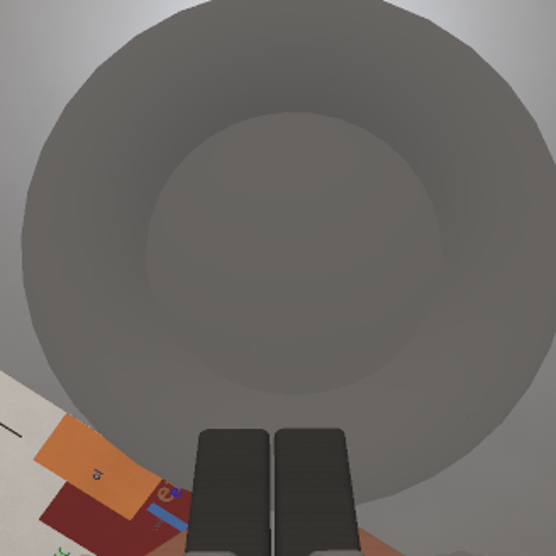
Q: Please say distance from gripper finger tip until the plate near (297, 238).
(A) 25.2 centimeters
(B) 17.7 centimeters
(C) 8.8 centimeters
(D) 12.5 centimeters
A: (D) 12.5 centimeters
